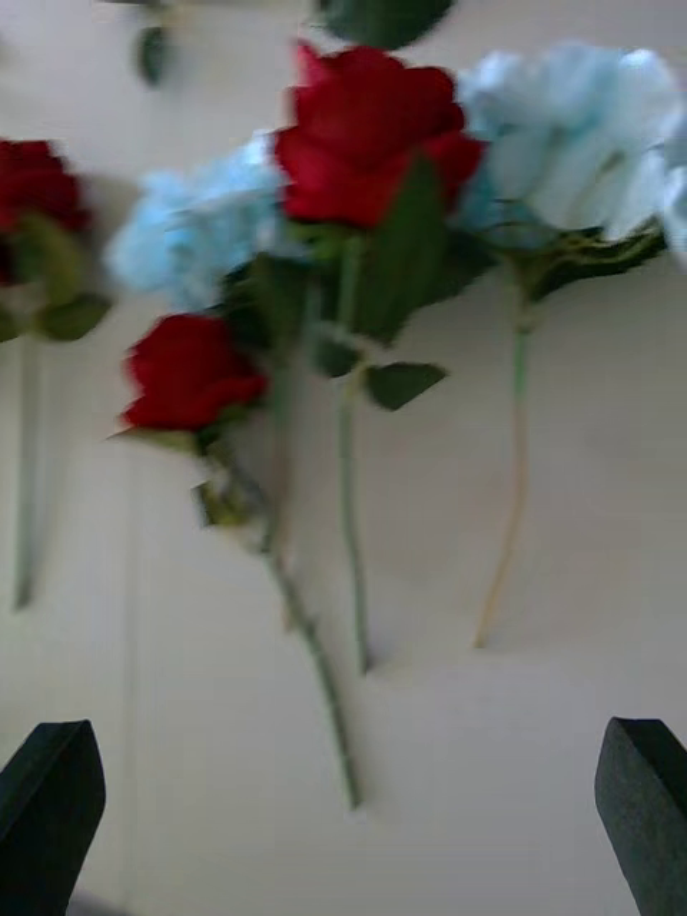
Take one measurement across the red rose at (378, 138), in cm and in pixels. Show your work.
True span ≈ 7.6 cm
Opposite edges: (289, 127), (481, 152)
Span in the image = √((481 - 289)² + (152 - 127)²) = 194 px
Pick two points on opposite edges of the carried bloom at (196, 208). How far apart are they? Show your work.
True span ≈ 6.6 cm
Opposite edges: (158, 173), (249, 258)
Span in the image = √((249 - 158)² + (258 - 173)²) = 125 px
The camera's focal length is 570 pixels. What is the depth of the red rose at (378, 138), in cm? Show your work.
Distance = focal length × true span / span in the image = 570 × 7.6 / 194 = 22.3 cm
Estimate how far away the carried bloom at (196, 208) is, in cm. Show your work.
Distance = focal length × true span / span in the image = 570 × 6.6 / 125 = 30.1 cm
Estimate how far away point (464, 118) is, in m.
0.230
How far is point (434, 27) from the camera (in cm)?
31.7
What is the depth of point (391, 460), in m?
0.327
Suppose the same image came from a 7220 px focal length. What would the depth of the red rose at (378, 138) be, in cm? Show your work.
Distance = focal length × true span / span in the image = 7220 × 7.6 / 194 = 282.8 cm
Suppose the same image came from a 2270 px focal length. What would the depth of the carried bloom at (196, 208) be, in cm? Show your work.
Distance = focal length × true span / span in the image = 2270 × 6.6 / 125 = 119.9 cm
